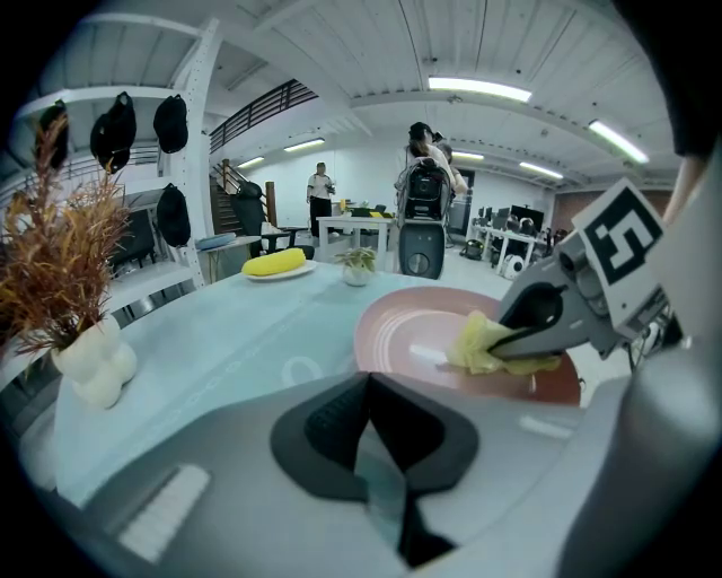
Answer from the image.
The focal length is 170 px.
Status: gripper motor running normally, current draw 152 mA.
Operator: The plate @ (412, 321) is less than 38 cm from camera, true?
Robot: Yes.
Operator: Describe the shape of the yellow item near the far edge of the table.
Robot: Long and rounded, like a corn cob
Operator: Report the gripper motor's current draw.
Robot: The gripper motor is drawing 152 mA.
Operator: Any idea how far the plate @ (412, 321) is from the surface at (469, 352)? A rough figure will do.
Robot: They're about 9 cm apart.
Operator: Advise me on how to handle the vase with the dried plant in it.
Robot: Grip the vase gently around its body and keep it upright so that the dried stems don't snap or tip it over.
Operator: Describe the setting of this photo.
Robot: It is a large indoor workspace with white walls, strip lights on the ceiling, and desks in the background.
